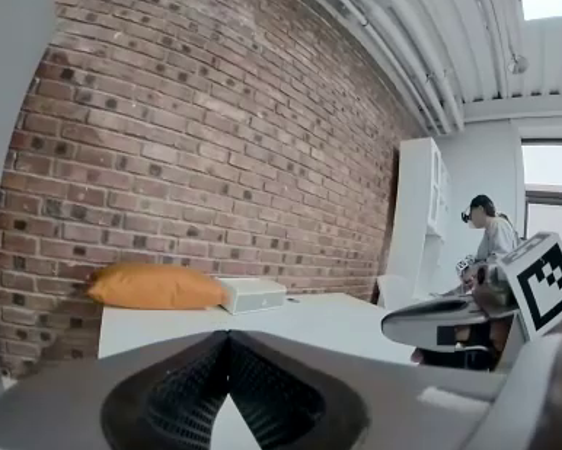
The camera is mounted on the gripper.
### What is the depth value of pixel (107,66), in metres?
It's 0.464 m away.

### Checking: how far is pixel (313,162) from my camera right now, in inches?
Maybe 44.4 in.

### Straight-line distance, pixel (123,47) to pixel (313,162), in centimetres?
~95.9 cm

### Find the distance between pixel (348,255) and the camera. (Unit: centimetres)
Somewhere near 144.5 cm.

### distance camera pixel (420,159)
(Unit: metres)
It's 1.673 m away.

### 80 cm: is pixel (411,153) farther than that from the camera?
Yep

